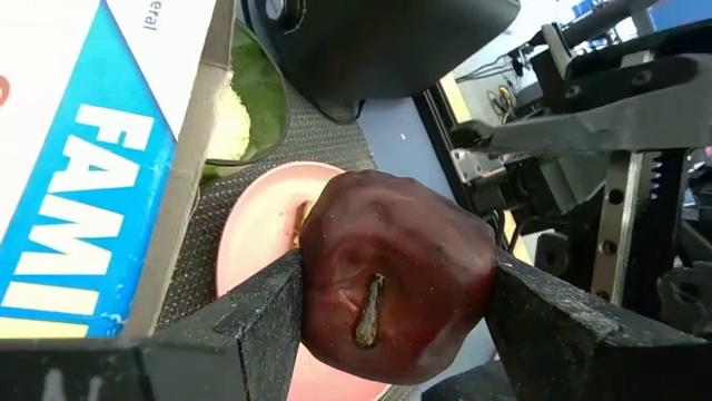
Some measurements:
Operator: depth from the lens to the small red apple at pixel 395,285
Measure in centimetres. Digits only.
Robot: 9.0
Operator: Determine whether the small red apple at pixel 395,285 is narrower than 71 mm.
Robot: yes
